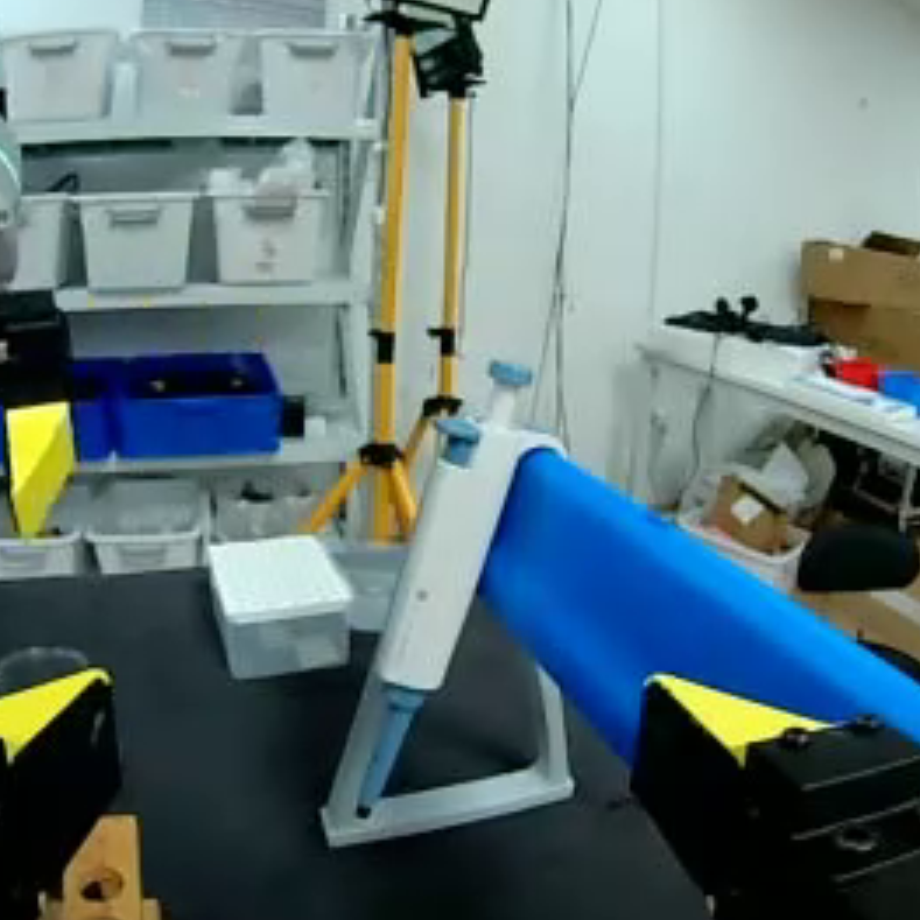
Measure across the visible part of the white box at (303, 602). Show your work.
Physical size ≈ 10.6 cm
Edges: (219, 615), (351, 595)
Size in pixels = √((351 - 219)² + (615 - 595)²) = 134 px
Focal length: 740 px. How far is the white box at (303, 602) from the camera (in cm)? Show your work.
Depth = focal length × physical size / size in pixels = 740 × 10.6 / 134 = 58.5 cm
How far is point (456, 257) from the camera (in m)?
2.048
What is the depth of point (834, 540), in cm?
123.0
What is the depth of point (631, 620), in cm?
21.5
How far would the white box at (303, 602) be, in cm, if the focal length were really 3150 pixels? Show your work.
Depth = focal length × physical size / size in pixels = 3150 × 10.6 / 134 = 249.2 cm
